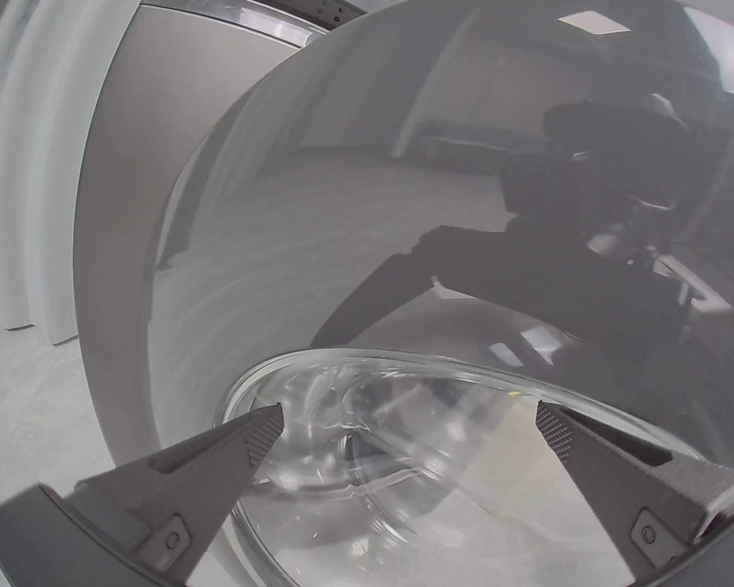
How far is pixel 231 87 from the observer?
13.4 centimetres

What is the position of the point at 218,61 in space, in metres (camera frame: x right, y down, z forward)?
(-0.099, -0.141, 0.123)

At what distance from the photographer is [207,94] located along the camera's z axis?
132mm

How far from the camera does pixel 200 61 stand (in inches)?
4.70

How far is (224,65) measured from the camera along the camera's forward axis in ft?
0.413

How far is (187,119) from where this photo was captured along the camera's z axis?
13.4cm

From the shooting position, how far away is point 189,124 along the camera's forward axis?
0.136 meters

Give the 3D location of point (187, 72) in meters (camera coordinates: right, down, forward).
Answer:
(-0.118, -0.133, 0.120)

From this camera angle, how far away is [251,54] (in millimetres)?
127

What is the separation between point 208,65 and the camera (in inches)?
4.83

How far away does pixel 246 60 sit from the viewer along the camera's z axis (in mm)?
128
